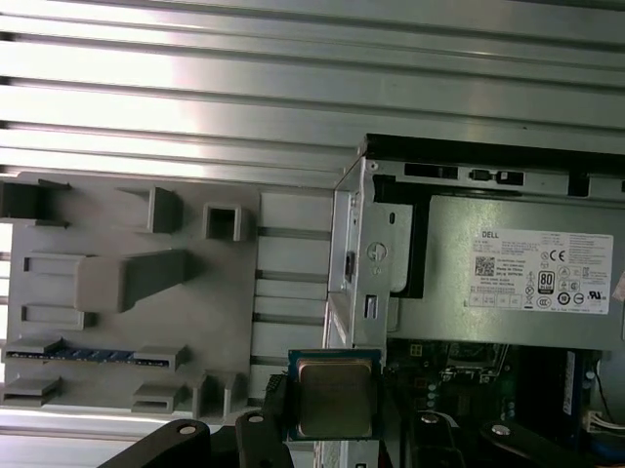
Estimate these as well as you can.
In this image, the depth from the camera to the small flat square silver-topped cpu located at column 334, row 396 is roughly 150 millimeters.
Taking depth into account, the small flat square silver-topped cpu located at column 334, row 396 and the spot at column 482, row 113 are 315 millimeters apart.
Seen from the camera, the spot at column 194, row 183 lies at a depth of 347 millimeters.
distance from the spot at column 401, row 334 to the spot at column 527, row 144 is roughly 266 millimeters
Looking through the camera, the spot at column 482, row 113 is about 361 millimeters away.
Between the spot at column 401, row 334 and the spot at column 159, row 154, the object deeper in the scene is the spot at column 159, row 154.
